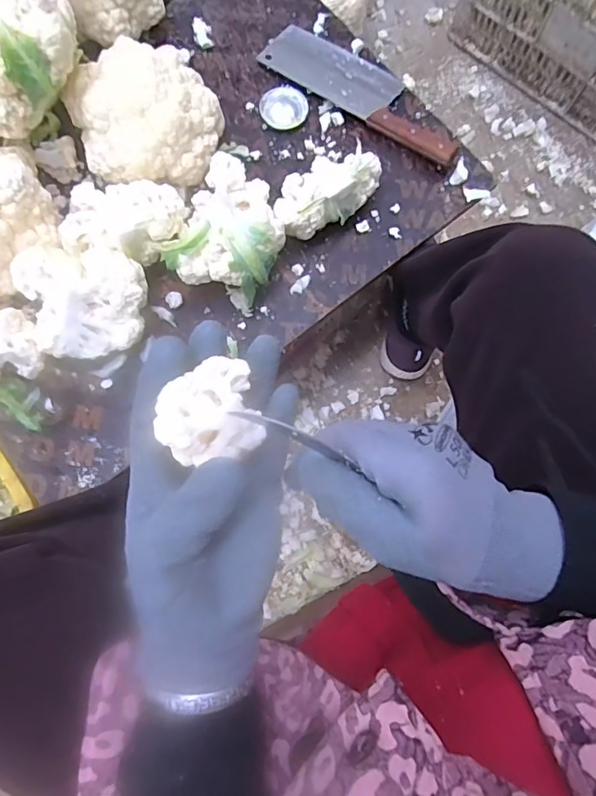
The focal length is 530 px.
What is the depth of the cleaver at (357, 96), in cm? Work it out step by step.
Endpoints: (271, 39), (457, 146)
True size ≈ 29.4 cm
Size in the image = √((457 - 271)² + (146 - 39)²) = 215 px
Distance from the camera = focal length · true size / size in the image = 530 · 29.4 / 215 = 72.5 cm
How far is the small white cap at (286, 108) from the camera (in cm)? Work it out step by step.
Endpoints: (258, 108), (308, 108)
True size ≈ 6.9 cm
Size in the image = 308 - 258 = 50 px
Distance from the camera = focal length · true size / size in the image = 530 · 6.9 / 50 = 73.1 cm
